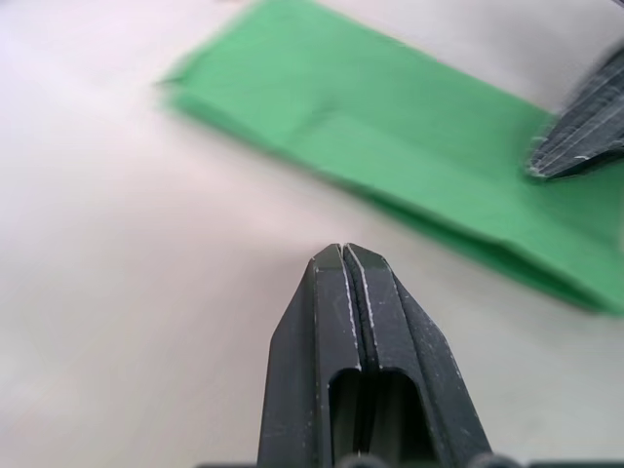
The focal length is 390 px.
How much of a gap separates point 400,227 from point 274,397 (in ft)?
0.214

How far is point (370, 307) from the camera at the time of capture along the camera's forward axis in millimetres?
67

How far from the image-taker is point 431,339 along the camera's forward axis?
65 millimetres

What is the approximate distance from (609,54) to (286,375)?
132mm

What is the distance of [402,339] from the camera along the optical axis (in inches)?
2.46

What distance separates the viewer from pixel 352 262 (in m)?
0.077

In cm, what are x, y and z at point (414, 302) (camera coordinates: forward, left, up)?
(7.0, -1.9, -1.3)

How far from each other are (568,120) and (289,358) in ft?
0.346

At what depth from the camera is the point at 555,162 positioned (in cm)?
10.9

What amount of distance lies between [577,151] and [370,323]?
3.42 inches

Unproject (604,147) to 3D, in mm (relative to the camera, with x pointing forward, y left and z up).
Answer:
(104, -80, 23)

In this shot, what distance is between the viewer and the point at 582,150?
0.106 metres

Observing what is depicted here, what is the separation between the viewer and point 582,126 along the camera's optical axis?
0.108 m

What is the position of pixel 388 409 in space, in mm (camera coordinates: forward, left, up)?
(61, -12, -28)

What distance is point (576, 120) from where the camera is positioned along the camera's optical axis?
109mm

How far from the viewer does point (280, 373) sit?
60mm
